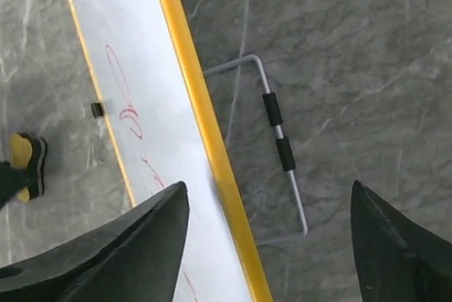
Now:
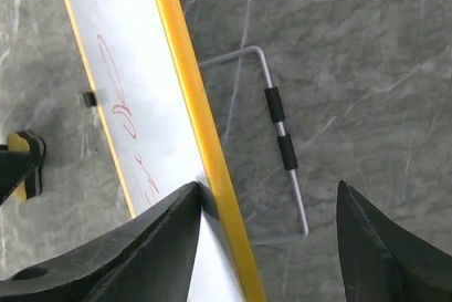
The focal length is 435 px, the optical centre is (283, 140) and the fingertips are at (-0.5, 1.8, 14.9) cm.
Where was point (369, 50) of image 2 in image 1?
[359, 55]
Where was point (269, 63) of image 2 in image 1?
[266, 70]
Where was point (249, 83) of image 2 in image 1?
[248, 90]
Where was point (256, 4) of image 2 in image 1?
[253, 16]
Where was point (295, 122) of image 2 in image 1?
[292, 125]
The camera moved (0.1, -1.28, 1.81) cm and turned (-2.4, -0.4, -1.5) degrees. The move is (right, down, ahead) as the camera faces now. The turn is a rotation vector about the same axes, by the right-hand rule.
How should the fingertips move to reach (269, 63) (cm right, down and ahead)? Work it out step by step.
Match in image 1: (266, 70)
Lens distortion: small
Without the rotation = (266, 70) rotated by (2.4, 0.4, 1.5) degrees = (271, 51)
Parallax in y = 51 − 63 = -12 px
Pixels from centre = 51 − 140 = -89 px
Depth = (focal length × move down − pixels from centre × move ahead) ÷ parallax = (435 × (-1.28) − (-89) × 1.81) ÷ (-12) = (-556.8 − (-161.09)) ÷ (-12) = -395.71 ÷ (-12) = 33.0 cm
Right of the camera = (x − centre x) × depth ÷ focal length = (269 − 283) × 33.0 ÷ 435 = -1.1 cm
Down from the camera = (y − centre y) × depth ÷ focal length = (63 − 140) × 33.0 ÷ 435 = -5.8 cm
From the fingertips = (right, down, depth) − fingertips = (-1.1, -5.8, 33.0) − (-0.5, 1.8, 14.9) = (-0.6, -7.6, 18.1) cm
Between the fingers? no
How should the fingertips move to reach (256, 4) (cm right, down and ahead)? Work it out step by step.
Match in image 1: (253, 16)
Lens distortion: small
Without the rotation = (253, 16) rotated by (2.4, 0.4, 1.5) degrees = (259, -5)
Parallax in y = -5 − 4 = -9 px, too small to triangulate
Depth ≈ 31.9 cm
Right of the camera = (x − centre x) × depth ÷ focal length = (256 − 283) × 31.9 ÷ 435 = -2.0 cm
Down from the camera = (y − centre y) × depth ÷ focal length = (4 − 140) × 31.9 ÷ 435 = -10.0 cm
From the fingertips = (right, down, depth) − fingertips = (-2.0, -10.0, 31.9) − (-0.5, 1.8, 14.9) = (-1.5, -11.8, 17.0) cm
Between the fingers? no
